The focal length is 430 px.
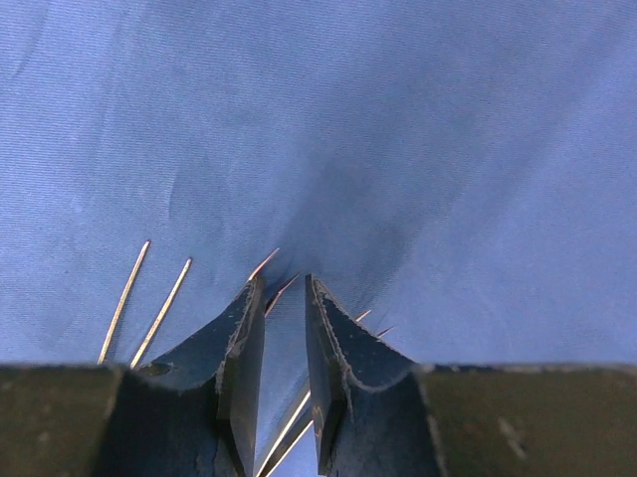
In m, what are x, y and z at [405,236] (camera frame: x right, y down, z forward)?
(0.031, -0.001, 0.158)

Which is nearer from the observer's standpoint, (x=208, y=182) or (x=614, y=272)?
(x=208, y=182)

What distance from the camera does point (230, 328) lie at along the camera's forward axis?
0.313 feet

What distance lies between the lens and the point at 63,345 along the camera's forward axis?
0.14m

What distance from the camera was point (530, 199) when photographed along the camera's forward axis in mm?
164

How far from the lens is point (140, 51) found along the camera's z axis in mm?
118

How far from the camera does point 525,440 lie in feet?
0.10

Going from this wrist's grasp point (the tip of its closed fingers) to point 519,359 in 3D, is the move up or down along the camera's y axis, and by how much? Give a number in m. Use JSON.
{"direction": "down", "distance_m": 0.035}

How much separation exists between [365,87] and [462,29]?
3.5 centimetres

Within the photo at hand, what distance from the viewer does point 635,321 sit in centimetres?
19.9

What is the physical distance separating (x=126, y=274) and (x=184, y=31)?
78 mm

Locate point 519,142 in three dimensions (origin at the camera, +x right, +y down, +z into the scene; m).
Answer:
(0.070, -0.034, 0.155)

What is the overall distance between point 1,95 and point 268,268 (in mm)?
94

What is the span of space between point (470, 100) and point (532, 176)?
0.04m

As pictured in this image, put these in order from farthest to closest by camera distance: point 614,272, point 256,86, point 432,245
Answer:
point 614,272 > point 432,245 > point 256,86

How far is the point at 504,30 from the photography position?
0.459 ft

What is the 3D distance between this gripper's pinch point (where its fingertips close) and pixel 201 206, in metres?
0.04

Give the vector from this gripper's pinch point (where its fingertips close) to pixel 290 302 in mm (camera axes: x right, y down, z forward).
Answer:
(2, 6, 8)

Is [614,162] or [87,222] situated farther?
[614,162]

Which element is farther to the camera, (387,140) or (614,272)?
(614,272)

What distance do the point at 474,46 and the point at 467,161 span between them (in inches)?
1.45

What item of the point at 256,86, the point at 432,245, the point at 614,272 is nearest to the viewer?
the point at 256,86

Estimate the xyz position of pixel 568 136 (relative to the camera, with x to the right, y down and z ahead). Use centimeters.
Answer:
(8.9, -3.6, 15.9)

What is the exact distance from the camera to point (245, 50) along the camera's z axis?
124mm

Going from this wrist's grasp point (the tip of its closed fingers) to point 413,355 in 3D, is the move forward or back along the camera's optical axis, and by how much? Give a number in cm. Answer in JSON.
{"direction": "forward", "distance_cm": 2.9}

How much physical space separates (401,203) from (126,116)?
9.3cm

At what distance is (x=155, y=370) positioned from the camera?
0.07 metres
